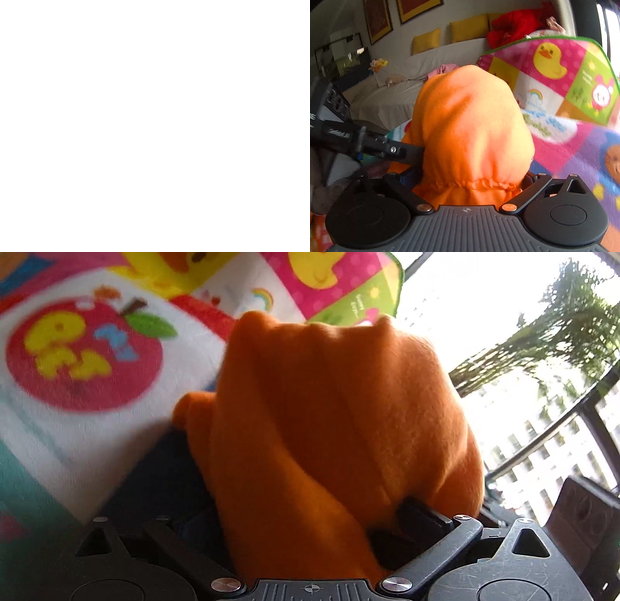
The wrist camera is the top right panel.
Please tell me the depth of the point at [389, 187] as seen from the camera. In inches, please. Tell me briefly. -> The point at [389, 187] is at a depth of 2.7 inches.
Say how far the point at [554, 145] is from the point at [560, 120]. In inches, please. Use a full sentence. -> A string stretched from the point at [554, 145] to the point at [560, 120] would measure 2.9 inches.
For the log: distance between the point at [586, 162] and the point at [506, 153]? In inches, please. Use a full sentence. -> The real-world distance between the point at [586, 162] and the point at [506, 153] is approximately 6.0 inches.
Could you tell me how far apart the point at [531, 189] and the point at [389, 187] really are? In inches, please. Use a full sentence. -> The segment joining the point at [531, 189] and the point at [389, 187] has a length of 3.2 inches.
